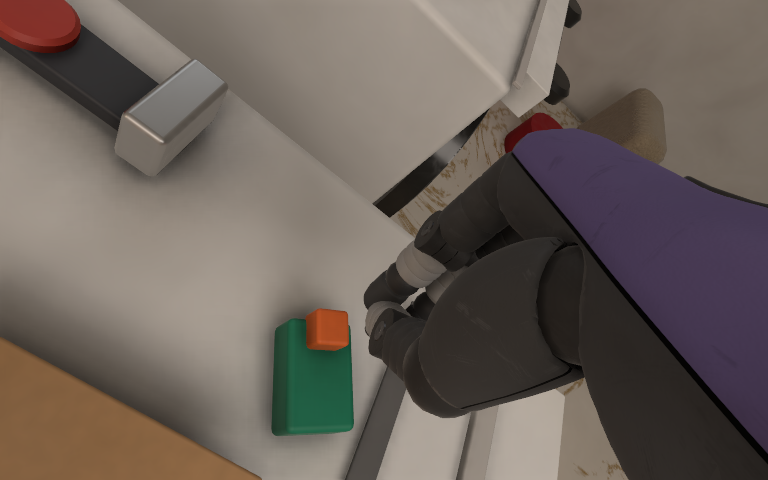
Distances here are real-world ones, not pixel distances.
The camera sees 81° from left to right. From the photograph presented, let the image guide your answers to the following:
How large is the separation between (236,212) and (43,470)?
0.423 ft

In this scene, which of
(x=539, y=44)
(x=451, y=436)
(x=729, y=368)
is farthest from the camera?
(x=539, y=44)

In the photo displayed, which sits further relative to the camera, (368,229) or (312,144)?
(312,144)

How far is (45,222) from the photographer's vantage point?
0.178m

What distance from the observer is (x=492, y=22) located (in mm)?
623

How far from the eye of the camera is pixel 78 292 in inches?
6.89

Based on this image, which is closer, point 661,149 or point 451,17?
point 451,17

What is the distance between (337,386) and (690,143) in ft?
10.069

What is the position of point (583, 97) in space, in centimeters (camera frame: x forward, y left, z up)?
(263.0, -116.1, 82.9)

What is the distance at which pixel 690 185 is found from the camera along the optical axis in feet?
0.262

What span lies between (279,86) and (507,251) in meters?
0.684

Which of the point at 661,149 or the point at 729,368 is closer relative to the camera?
the point at 729,368

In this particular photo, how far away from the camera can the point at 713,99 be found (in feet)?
7.886

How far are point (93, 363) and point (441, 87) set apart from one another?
21.28 inches

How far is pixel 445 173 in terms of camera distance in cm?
178.5

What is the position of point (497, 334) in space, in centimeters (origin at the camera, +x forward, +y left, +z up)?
(8.5, -2.1, -1.8)

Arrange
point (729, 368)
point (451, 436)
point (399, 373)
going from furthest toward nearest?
point (451, 436) → point (399, 373) → point (729, 368)

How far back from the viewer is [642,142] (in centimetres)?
200.5

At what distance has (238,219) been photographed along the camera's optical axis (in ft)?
0.739

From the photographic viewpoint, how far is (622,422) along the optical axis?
0.206 ft

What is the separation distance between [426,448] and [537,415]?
101mm

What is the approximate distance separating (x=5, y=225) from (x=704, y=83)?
9.721 feet

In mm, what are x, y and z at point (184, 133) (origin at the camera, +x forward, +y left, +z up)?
(195, 86, 46)
